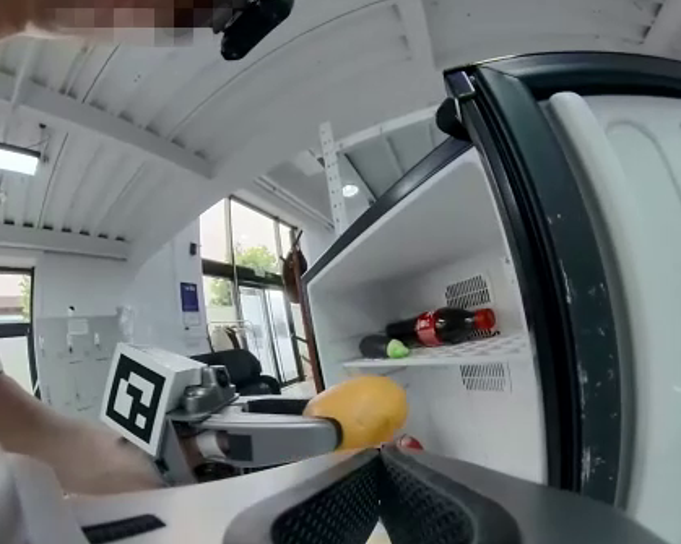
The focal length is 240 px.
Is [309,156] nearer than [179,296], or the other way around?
[179,296]

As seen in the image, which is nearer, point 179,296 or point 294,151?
point 294,151

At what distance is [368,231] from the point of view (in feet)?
0.920

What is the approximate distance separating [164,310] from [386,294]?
3561mm

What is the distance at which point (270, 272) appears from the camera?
5302 millimetres

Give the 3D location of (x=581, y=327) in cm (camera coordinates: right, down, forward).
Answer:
(9.2, 1.7, 6.6)

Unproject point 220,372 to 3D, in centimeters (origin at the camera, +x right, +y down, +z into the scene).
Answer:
(-11.4, 8.8, 20.8)

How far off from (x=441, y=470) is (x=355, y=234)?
268 millimetres

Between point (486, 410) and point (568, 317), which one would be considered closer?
point (568, 317)

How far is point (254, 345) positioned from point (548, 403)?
4.784m

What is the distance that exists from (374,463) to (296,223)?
20.288 ft

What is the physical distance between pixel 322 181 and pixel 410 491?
5772 mm

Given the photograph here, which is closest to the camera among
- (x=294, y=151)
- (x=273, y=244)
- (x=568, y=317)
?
(x=568, y=317)

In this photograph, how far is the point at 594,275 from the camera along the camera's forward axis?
67mm

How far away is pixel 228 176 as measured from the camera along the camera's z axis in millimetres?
2117

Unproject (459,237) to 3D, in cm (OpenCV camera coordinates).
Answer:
(15.4, -5.0, 30.4)

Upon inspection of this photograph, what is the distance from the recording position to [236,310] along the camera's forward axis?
4251mm

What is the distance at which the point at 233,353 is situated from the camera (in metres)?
1.038

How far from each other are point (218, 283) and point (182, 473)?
14.645 feet

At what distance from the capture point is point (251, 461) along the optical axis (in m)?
0.134

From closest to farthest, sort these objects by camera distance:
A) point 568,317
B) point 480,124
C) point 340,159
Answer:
1. point 568,317
2. point 480,124
3. point 340,159

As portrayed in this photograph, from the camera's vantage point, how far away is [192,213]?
7.854 feet

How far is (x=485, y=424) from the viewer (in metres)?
0.324
